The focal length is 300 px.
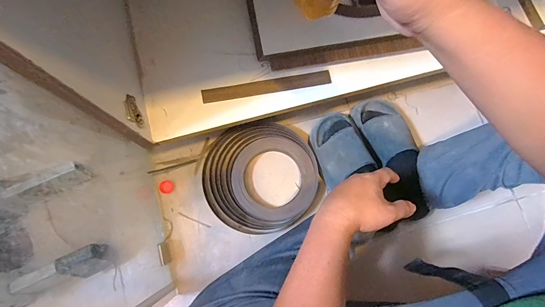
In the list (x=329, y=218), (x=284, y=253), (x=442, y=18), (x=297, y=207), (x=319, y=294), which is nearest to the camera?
(x=442, y=18)

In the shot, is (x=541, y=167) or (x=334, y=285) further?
(x=334, y=285)

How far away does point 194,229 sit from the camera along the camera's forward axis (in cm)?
66.2

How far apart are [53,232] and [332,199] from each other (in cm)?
63.6

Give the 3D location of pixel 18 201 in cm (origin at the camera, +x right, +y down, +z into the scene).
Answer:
(-54.8, 10.4, 65.0)

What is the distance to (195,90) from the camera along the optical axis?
1.912ft

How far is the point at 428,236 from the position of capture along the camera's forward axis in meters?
0.69

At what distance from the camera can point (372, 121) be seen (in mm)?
654

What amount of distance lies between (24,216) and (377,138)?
78.2cm

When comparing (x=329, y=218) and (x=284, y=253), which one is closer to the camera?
(x=329, y=218)

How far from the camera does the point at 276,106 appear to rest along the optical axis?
22.83 inches

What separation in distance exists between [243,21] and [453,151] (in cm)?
47.9

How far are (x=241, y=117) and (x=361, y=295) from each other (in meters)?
0.44

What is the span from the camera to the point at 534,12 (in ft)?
2.00

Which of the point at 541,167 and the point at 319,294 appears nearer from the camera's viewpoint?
the point at 541,167

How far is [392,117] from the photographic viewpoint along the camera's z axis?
668mm

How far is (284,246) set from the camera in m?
0.49

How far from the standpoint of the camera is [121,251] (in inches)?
26.77

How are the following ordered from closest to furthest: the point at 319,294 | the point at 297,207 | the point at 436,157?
the point at 319,294
the point at 436,157
the point at 297,207

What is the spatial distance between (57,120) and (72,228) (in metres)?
0.41

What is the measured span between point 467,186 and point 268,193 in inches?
15.19

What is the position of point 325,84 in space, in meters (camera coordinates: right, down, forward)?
(0.104, -0.136, 0.590)

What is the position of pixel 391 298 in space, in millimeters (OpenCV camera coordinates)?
(248, 302, 629)
